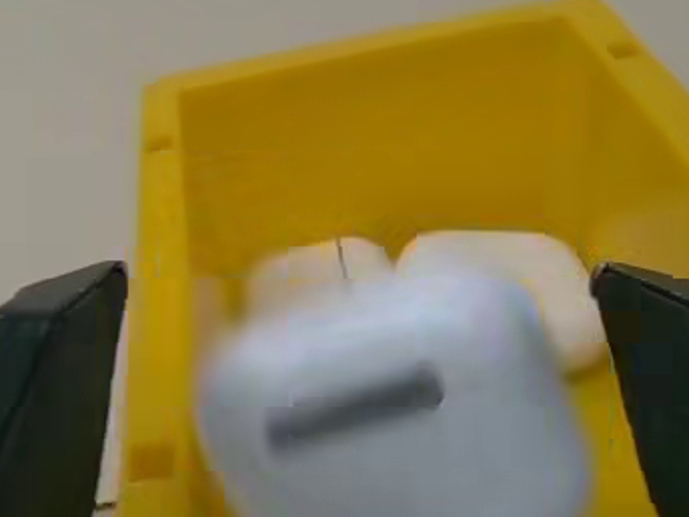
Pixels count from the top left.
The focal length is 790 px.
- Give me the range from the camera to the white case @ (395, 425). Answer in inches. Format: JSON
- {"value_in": 4.4}
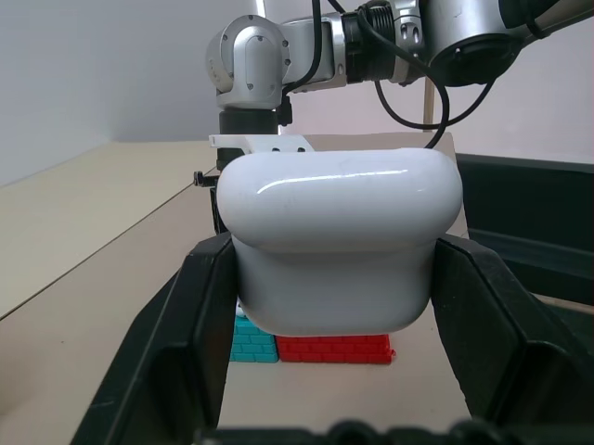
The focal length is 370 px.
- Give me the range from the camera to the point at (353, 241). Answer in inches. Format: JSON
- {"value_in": 3.1}
